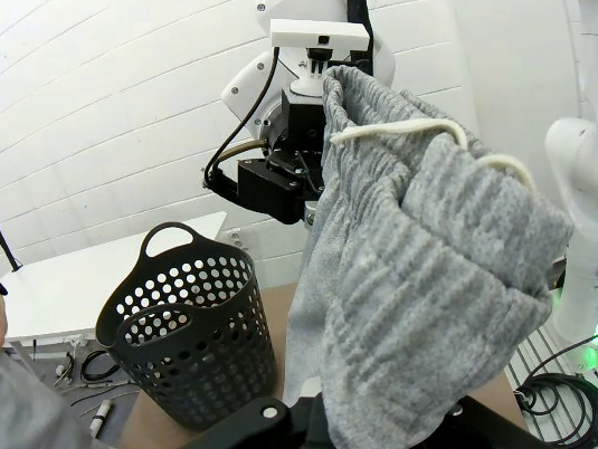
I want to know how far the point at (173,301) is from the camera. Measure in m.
0.661
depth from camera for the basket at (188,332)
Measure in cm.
43.9
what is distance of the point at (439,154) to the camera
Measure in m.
0.079
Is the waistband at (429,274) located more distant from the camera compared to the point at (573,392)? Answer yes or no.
no
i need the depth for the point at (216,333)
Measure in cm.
46.3
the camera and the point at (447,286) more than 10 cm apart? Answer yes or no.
no
